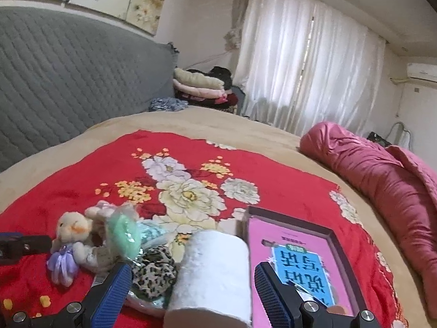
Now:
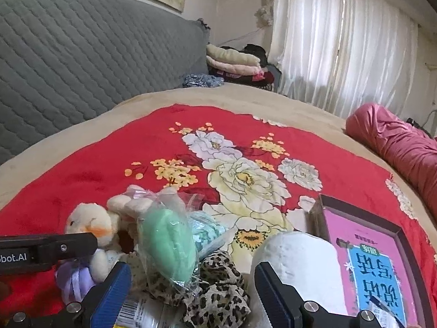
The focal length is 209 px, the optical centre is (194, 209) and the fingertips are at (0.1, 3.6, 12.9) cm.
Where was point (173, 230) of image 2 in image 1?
[126, 226]
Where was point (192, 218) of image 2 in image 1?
[142, 223]
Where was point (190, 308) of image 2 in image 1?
[136, 276]
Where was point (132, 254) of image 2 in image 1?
[101, 247]
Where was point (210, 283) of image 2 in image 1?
[150, 261]
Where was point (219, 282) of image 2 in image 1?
[157, 261]
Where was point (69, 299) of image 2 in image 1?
[58, 279]
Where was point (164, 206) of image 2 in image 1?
[123, 214]
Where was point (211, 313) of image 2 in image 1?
[150, 279]
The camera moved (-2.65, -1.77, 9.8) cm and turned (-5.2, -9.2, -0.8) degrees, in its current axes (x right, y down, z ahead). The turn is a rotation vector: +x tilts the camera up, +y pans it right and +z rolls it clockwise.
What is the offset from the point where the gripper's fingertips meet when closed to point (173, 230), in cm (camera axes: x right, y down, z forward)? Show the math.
Match in image 1: (126, 226)
Lens distortion: small
Corrected for the turn = (126, 226) rotated by (5.2, 9.2, 0.8) degrees = (162, 206)
Shift in y = 206 - 230 = -24 px
Pixels from centre = 206 - 209 = -3 px
Depth = (focal length * move down - pixels from centre * move ahead) / shift = (209 * (-1.77) - (-3) * 9.8) / (-24) = (-369.93 - (-29.4)) / (-24) = -340.53 / (-24) = 14.2 cm
Right of the camera = (x - centre x) * depth / focal length = (173 - 194) * 14.2 / 209 = -1.4 cm
Down from the camera = (y - centre y) * depth / focal length = (230 - 209) * 14.2 / 209 = 1.4 cm
Offset = (right, down, depth) - fingertips = (-1.4, 1.4, 14.2) - (0.1, 3.6, 12.9) = (-1.5, -2.2, 1.3) cm
Between the fingers? no
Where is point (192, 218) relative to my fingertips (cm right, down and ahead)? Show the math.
Match in image 1: (142, 223)
Lens distortion: too large to triangulate
Estimated depth ≈ 22.2 cm
Right of the camera = (x - centre x) * depth / focal length = (192 - 194) * 22.2 / 209 = -0.2 cm
Down from the camera = (y - centre y) * depth / focal length = (218 - 209) * 22.2 / 209 = 1.0 cm
Offset = (right, down, depth) - fingertips = (-0.2, 1.0, 22.2) - (0.1, 3.6, 12.9) = (-0.3, -2.6, 9.3) cm
Between the fingers? no
